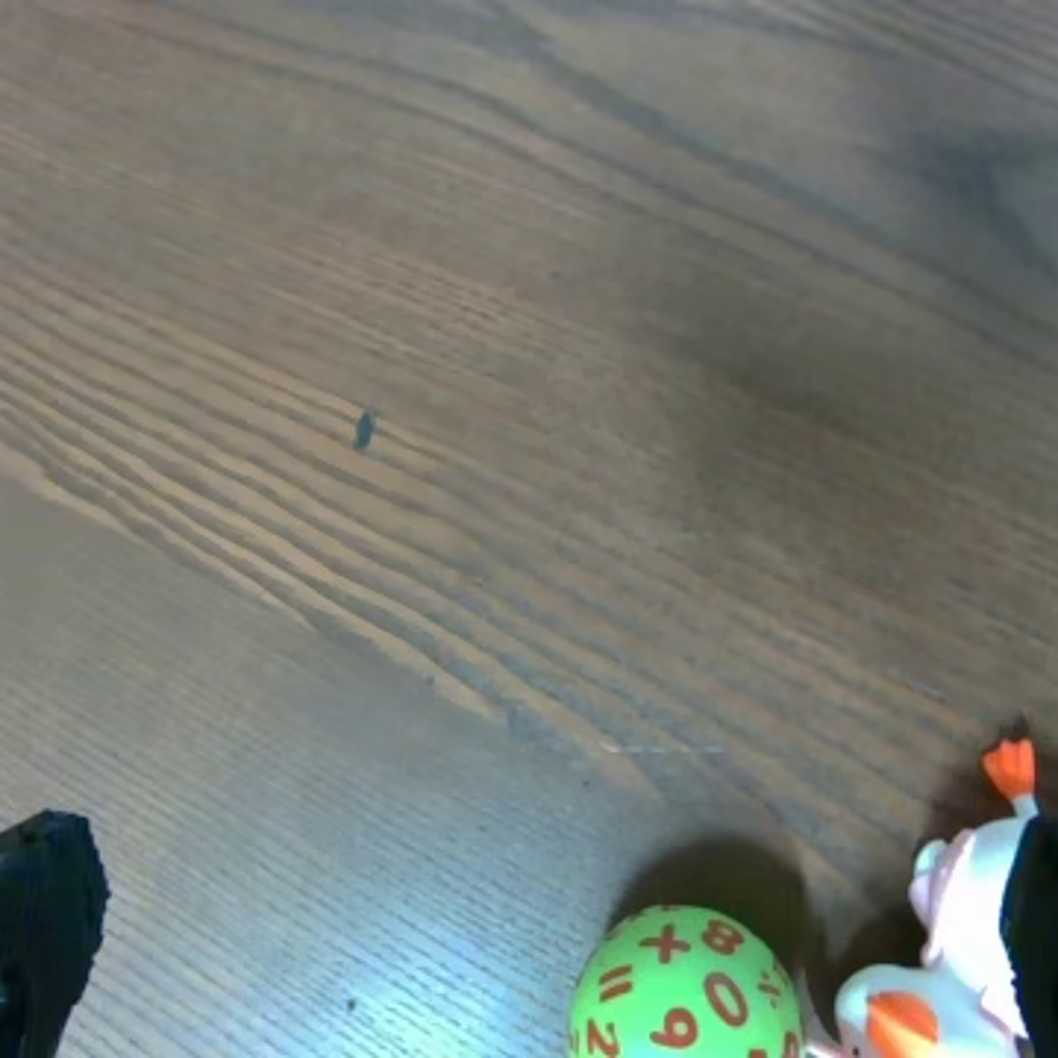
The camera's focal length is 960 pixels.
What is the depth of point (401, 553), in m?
0.34
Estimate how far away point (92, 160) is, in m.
0.40
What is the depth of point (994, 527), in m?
0.32
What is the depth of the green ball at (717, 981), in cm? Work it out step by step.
Actual size ≈ 5.9 cm
Endpoints: (580, 981), (792, 981)
Size in the image = 792 − 580 = 212 px
Depth = focal length × actual size / size in the image = 960 × 5.9 / 212 = 26.7 cm
